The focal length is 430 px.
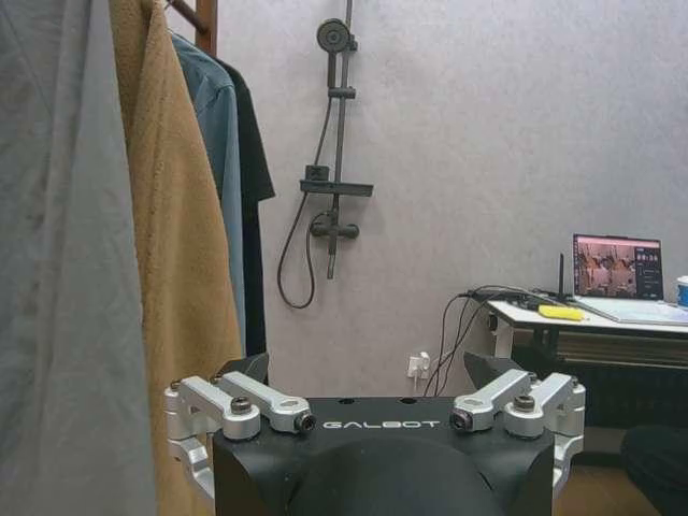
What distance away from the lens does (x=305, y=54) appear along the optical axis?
64.42 inches

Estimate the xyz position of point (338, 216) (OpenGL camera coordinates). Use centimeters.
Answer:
(-3.0, 18.8, -170.4)

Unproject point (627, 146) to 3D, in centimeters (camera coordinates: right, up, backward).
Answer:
(111.0, 46.0, -165.5)

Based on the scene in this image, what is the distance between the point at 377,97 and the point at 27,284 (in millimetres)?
1550

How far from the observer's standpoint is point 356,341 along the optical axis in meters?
1.76

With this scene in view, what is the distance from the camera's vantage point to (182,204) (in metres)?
0.36

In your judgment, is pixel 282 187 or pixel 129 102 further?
pixel 282 187

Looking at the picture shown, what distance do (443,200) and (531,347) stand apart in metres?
0.64

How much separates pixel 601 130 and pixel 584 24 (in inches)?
16.00

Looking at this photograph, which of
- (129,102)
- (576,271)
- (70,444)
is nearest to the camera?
(70,444)

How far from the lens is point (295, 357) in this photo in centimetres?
177.5

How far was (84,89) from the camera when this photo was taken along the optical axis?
0.28 metres

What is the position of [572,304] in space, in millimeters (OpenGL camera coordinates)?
(795, -145, -1477)

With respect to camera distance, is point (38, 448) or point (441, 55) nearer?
point (38, 448)

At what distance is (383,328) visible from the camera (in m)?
1.75

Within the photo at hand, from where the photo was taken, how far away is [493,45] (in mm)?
1620

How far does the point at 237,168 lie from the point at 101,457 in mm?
393

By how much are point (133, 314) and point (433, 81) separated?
1.62m

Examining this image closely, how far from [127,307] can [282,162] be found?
1.48 m

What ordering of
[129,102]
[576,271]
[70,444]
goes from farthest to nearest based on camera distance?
[576,271]
[129,102]
[70,444]

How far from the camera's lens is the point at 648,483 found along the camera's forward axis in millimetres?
1063

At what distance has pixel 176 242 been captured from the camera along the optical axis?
1.164 feet

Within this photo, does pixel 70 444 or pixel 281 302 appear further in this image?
pixel 281 302
